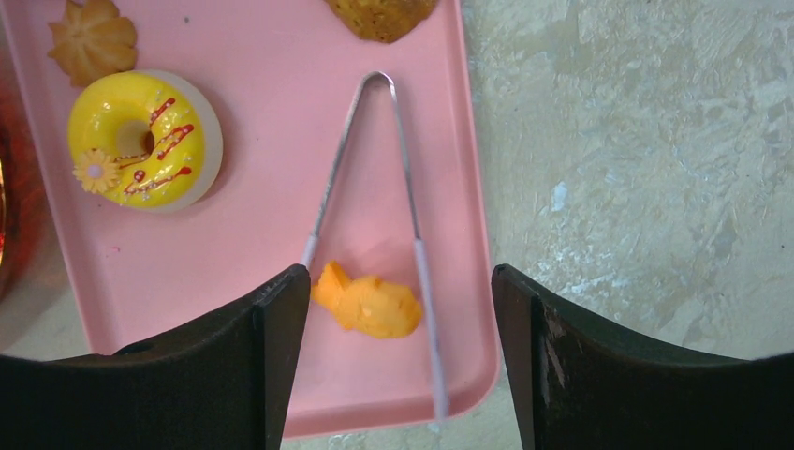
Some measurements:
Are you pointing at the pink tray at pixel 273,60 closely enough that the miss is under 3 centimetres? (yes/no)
no
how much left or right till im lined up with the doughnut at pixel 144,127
12.4 centimetres left
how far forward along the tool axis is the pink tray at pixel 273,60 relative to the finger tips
11.7 centimetres
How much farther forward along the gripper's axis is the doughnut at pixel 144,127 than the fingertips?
7.9 centimetres
